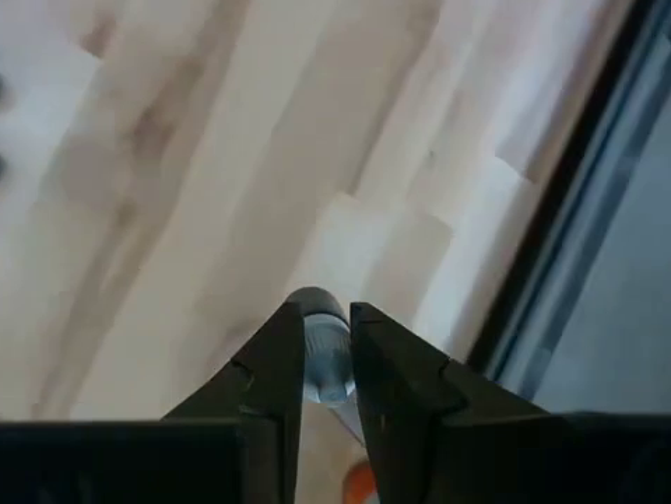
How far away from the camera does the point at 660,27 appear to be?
33.7 cm

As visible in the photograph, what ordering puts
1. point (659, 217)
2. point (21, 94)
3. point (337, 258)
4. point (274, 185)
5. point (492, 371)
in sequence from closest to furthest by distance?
1. point (21, 94)
2. point (274, 185)
3. point (337, 258)
4. point (492, 371)
5. point (659, 217)

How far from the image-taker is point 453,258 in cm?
29.9

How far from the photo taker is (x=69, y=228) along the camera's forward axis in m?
0.202

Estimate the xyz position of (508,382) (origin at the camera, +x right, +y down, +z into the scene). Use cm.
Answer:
(11.4, 8.7, 31.4)

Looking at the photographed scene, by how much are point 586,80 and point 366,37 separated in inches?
6.73

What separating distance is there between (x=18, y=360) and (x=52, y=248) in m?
0.056

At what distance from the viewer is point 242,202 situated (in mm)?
236

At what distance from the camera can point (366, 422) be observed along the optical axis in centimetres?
9.6

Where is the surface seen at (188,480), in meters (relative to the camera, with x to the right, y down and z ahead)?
(-0.012, 0.018, 0.035)

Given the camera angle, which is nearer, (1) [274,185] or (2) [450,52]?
(1) [274,185]

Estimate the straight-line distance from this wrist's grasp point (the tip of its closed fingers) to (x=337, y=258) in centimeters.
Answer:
15.5

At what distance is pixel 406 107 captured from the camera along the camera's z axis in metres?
0.270

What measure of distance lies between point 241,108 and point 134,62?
54mm

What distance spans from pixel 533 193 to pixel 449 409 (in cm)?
28.9

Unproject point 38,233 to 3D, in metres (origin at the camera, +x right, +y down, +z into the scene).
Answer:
(-0.138, -0.009, 0.197)

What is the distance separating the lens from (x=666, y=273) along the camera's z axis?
395 millimetres

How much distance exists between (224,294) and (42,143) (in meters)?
0.112

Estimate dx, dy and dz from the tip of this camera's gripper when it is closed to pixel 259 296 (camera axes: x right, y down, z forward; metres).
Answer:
(-0.042, 0.006, 0.137)

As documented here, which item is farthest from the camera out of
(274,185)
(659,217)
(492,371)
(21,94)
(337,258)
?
(659,217)

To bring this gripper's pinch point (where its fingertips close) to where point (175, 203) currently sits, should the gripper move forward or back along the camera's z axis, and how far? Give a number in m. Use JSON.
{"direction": "forward", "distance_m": 0.112}

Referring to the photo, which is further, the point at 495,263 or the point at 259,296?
the point at 495,263

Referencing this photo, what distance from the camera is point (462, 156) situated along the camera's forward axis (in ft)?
0.956

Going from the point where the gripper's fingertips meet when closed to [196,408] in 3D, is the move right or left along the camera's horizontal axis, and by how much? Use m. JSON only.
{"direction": "left", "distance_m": 0.018}

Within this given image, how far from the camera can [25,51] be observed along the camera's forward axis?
0.185 m

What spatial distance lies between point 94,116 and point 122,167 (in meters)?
0.026

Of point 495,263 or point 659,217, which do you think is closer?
point 495,263
